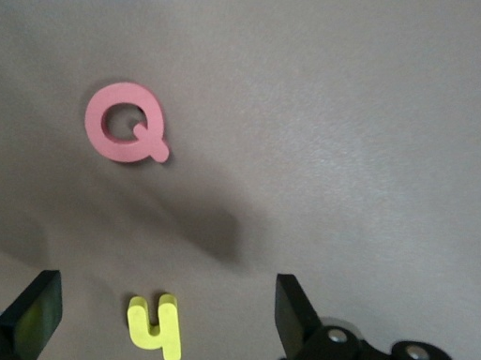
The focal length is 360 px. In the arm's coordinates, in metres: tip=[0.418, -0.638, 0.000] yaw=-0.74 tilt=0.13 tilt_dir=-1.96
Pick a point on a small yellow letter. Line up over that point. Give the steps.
Small yellow letter: at (148, 337)
Going straight down, the gripper lands at: (169, 280)
Gap right in the image ≈ -0.010 m
Gap up in the image ≈ -0.024 m
Image right, in the arm's axes = (cos(yaw), sin(yaw)) = (cos(-0.74), sin(-0.74)) = (0.738, -0.674)
Image up, in the arm's axes = (-sin(yaw), cos(yaw)) = (0.674, 0.738)
Move = gap right · image right + gap up · image up = -0.010 · (0.738, -0.674) + (-0.024) · (0.674, 0.738) = (-0.024, -0.011) m
Target = tip + move = (0.418, -0.638) + (-0.024, -0.011) = (0.394, -0.649) m
Distance to move = √((-0.024)² + (-0.011)²) = 0.026 m
Lined up to begin with (within 0.02 m)? 0.026 ≥ 0.02, so no
